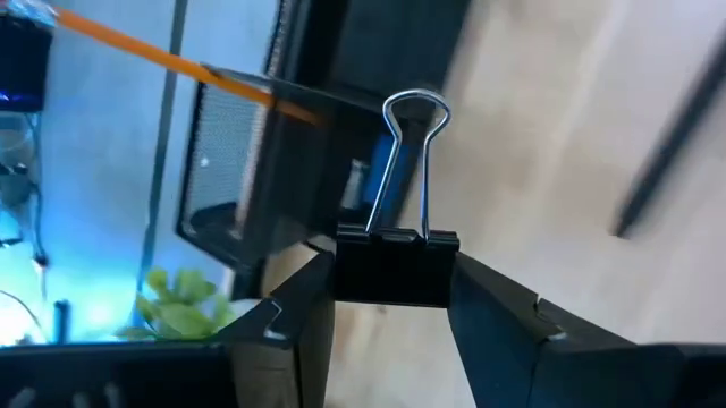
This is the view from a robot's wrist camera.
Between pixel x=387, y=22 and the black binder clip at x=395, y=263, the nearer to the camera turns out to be the black binder clip at x=395, y=263.
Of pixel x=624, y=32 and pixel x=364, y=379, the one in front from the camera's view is pixel x=624, y=32.
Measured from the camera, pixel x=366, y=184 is 25.0cm away.
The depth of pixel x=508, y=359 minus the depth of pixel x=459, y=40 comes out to -16.2cm.
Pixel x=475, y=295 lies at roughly 8.3cm from the camera.
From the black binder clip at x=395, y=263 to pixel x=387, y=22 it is 20.5cm.
